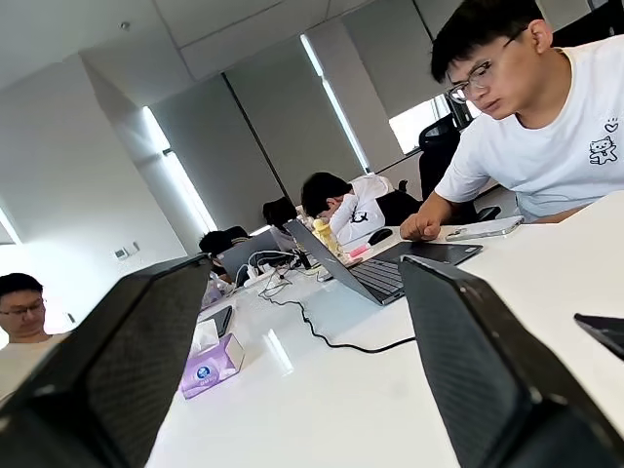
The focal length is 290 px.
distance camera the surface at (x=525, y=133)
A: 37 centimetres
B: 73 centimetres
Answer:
B: 73 centimetres
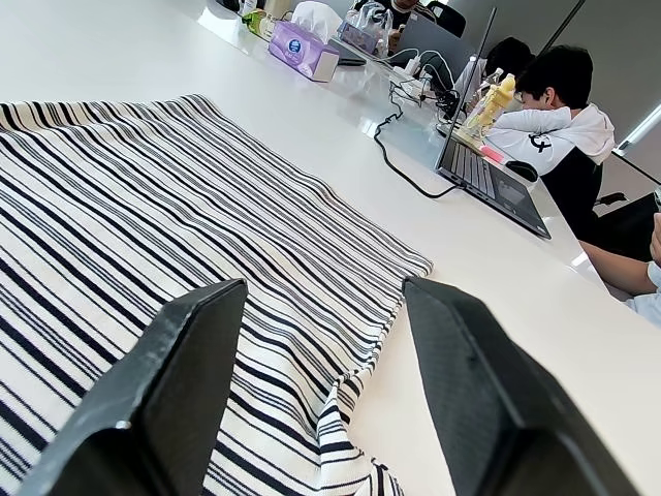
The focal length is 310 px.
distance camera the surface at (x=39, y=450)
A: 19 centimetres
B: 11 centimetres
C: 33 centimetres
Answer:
B: 11 centimetres
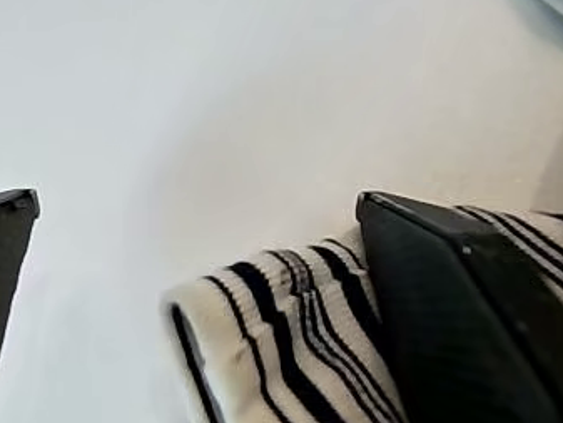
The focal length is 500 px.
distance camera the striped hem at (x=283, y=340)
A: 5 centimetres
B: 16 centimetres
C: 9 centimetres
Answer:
C: 9 centimetres
